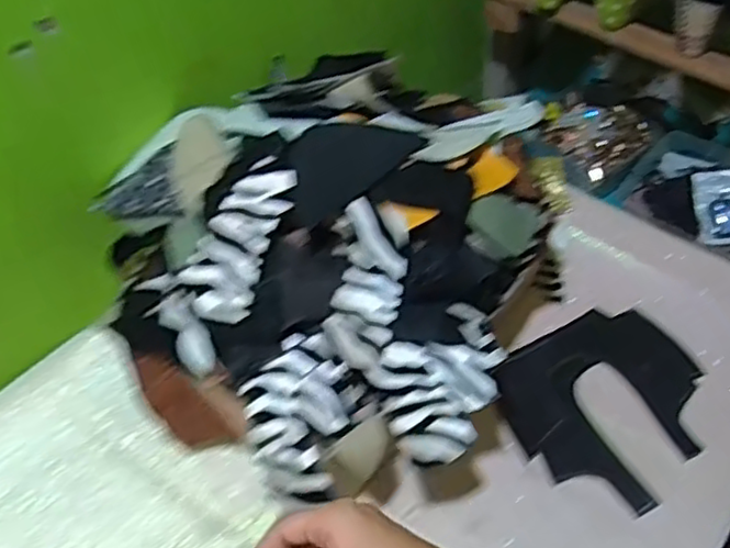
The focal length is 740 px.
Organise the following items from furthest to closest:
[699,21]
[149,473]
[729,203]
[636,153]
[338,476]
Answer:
1. [636,153]
2. [729,203]
3. [699,21]
4. [149,473]
5. [338,476]

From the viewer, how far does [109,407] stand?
0.720 metres

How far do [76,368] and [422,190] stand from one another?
14.71 inches

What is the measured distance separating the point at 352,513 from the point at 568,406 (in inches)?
12.64

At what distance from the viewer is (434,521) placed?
2.006ft

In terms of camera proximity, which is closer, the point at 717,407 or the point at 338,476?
the point at 338,476

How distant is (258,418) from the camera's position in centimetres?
55.9

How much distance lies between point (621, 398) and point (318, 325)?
1.003ft

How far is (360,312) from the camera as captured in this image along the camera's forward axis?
55.5cm

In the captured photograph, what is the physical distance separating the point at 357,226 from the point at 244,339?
117mm

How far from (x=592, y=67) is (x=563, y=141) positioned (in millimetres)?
318

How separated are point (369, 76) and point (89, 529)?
0.441 m

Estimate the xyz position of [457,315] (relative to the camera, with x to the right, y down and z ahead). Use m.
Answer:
(0.073, 0.033, 0.575)

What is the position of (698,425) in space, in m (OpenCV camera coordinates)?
(0.307, 0.140, 0.639)

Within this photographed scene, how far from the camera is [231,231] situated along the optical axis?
564 mm

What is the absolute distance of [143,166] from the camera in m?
0.662

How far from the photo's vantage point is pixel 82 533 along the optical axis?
2.107 feet

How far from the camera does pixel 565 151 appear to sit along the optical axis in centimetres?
98.2

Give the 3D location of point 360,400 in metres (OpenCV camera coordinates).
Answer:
(-0.002, 0.095, 0.562)

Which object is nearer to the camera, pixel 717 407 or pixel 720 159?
pixel 717 407

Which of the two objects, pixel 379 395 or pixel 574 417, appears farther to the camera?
pixel 574 417

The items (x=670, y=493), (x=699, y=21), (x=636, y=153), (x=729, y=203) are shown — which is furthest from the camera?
(x=636, y=153)

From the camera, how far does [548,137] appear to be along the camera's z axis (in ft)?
3.215
